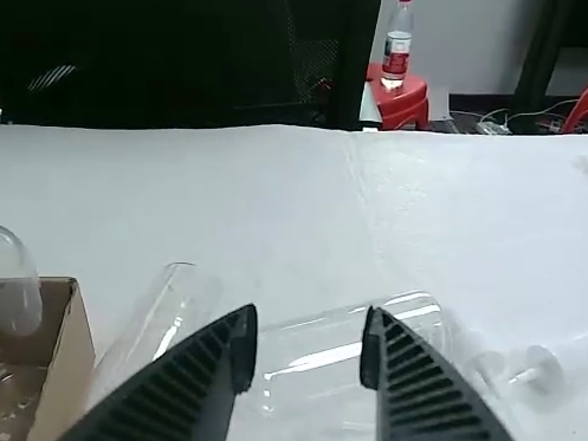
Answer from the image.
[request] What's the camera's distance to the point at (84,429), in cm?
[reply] 8.7 centimeters.
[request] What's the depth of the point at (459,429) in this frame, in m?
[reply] 0.089 meters.
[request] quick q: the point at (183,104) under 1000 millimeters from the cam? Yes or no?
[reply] Yes.
